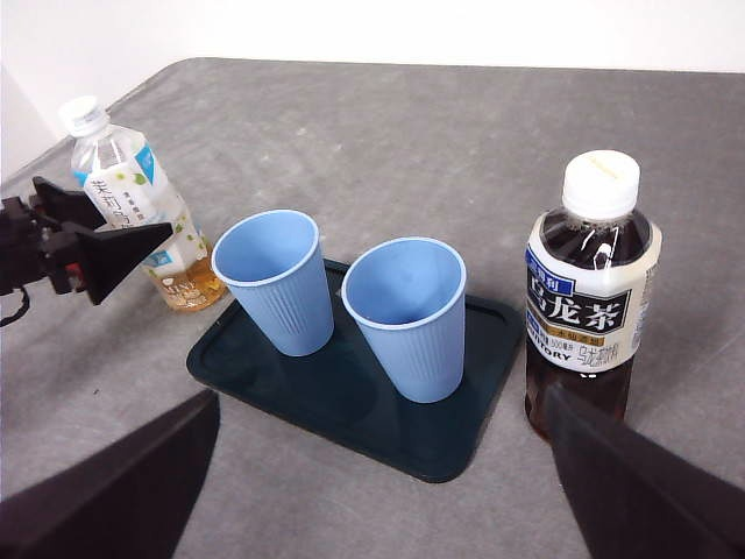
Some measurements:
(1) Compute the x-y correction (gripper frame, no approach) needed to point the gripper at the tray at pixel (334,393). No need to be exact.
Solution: 1 inch left, 7 inches down.
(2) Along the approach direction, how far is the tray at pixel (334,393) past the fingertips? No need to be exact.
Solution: ~10 inches.
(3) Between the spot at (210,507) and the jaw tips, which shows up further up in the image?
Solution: The jaw tips are further up in the image.
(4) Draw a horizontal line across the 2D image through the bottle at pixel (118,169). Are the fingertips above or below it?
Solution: The fingertips appear below the bottle at pixel (118,169) in the 2D image.
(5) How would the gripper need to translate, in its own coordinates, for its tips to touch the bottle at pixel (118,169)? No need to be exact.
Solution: 8 inches left, 0 inches up, 12 inches forward.
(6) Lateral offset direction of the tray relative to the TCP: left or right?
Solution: Left.
